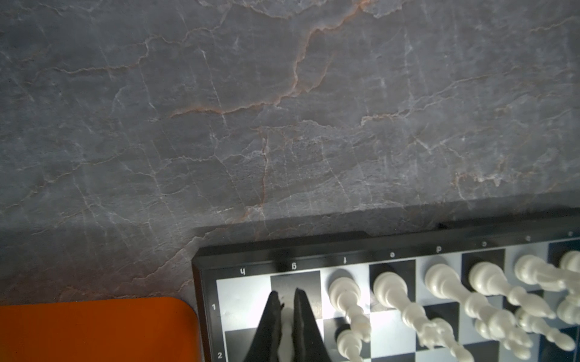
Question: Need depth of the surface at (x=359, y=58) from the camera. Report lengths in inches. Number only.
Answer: 5.1

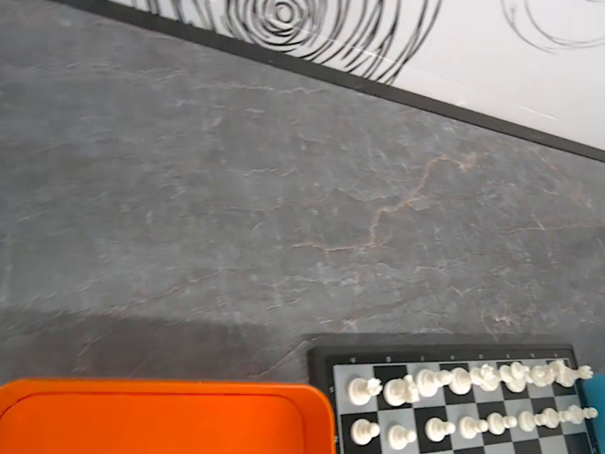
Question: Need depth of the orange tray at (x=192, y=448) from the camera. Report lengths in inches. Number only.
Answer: 11.1

